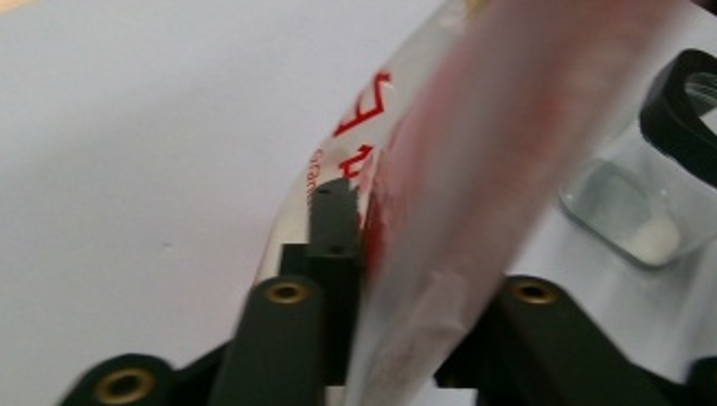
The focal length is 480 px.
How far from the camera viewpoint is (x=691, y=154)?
219mm

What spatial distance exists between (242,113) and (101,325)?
0.419 feet

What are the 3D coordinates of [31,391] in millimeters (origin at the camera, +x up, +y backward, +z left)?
(-67, -161, 117)

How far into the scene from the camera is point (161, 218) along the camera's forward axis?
0.209m

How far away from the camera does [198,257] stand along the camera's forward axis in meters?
0.205

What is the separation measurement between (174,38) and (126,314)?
0.163 m

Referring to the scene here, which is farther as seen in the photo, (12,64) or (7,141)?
(12,64)

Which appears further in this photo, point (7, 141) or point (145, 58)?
point (145, 58)

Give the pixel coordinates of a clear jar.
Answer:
(689,165)

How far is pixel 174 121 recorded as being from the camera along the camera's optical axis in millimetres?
238

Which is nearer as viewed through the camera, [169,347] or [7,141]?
[169,347]

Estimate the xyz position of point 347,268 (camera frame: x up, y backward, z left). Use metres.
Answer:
(-0.012, -0.084, 0.002)

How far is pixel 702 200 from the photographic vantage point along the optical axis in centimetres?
23.2

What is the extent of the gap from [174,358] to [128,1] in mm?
211

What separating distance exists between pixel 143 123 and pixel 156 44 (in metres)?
0.057

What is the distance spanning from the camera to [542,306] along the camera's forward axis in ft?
0.243

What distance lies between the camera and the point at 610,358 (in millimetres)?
63

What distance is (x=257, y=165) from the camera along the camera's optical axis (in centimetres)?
23.9
